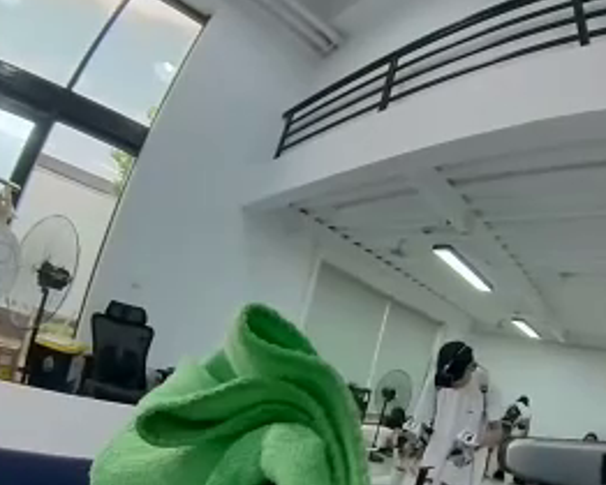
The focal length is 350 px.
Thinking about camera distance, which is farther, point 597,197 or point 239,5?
point 239,5

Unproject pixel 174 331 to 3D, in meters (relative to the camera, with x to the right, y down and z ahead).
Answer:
(-1.281, 0.853, 3.255)

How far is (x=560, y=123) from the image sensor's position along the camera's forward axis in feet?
4.98

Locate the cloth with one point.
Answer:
(283, 467)

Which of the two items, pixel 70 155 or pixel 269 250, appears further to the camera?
pixel 269 250

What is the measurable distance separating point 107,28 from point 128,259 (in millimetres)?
2504

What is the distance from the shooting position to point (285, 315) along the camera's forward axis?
4.02m

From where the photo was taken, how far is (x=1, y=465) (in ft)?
0.83

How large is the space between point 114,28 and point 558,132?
13.496ft

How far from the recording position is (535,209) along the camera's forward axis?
259.2cm

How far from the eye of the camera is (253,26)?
13.503 feet

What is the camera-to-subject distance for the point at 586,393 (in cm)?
423.9

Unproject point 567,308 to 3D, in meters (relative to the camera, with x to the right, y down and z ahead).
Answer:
(3.780, 0.790, 4.215)

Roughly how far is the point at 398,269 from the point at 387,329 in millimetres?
989

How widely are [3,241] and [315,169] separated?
263.5cm

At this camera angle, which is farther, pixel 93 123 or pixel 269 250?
pixel 269 250

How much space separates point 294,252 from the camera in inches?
164.26

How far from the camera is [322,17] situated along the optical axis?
162.67 inches
